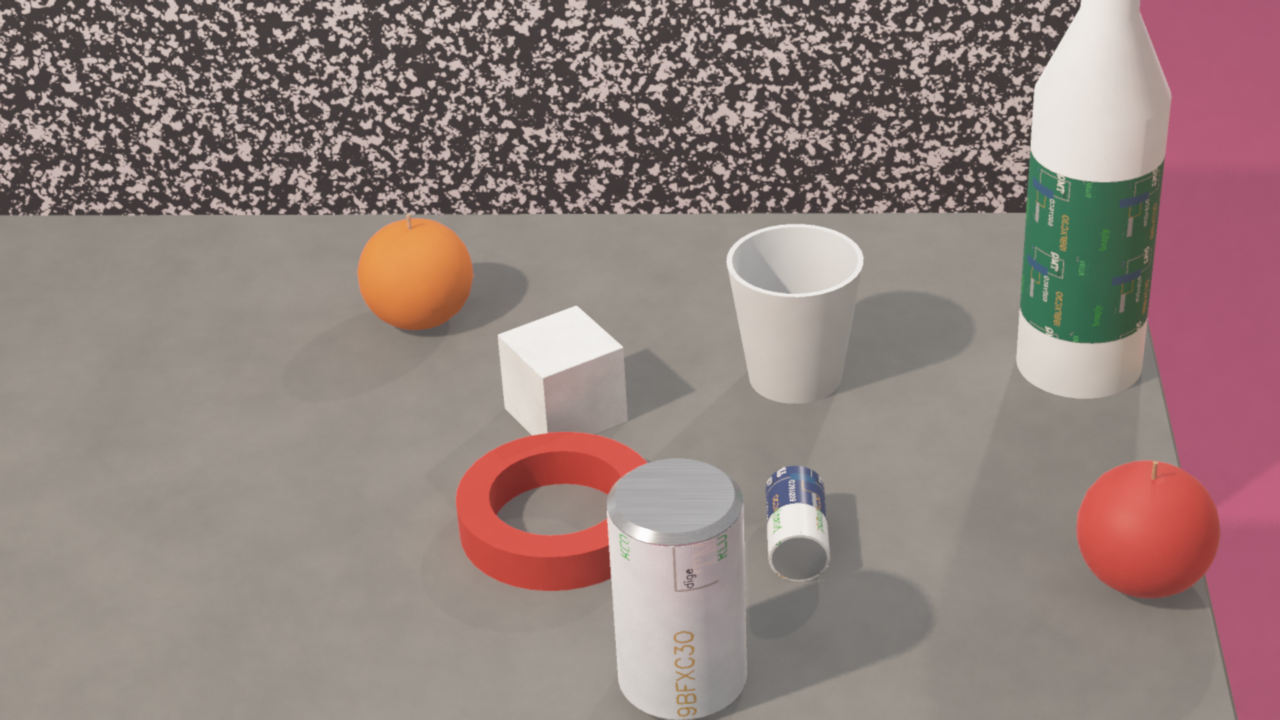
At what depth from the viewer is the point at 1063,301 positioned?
49.44 inches

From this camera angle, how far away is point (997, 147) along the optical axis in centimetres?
179.6

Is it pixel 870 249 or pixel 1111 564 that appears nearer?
pixel 1111 564

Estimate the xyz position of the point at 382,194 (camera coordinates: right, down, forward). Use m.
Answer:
(-0.224, -0.144, 1.863)

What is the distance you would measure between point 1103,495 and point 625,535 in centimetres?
26.8

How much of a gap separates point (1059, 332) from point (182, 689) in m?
0.543

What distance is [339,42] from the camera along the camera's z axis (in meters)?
1.782

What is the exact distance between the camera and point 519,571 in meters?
1.162

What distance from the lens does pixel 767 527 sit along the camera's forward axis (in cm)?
117.4

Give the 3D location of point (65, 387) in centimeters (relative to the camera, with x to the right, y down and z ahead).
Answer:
(-36.1, 1.7, 134.7)

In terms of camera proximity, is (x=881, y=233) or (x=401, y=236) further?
(x=881, y=233)

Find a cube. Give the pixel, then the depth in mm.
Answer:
(563,375), 1245 mm

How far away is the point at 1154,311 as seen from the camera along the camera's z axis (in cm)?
255.6

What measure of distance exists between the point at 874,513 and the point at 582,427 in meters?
0.184

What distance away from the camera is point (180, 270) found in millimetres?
1456

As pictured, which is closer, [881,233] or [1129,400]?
[1129,400]

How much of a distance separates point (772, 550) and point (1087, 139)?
28.9 cm

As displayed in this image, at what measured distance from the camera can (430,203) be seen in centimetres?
186.5
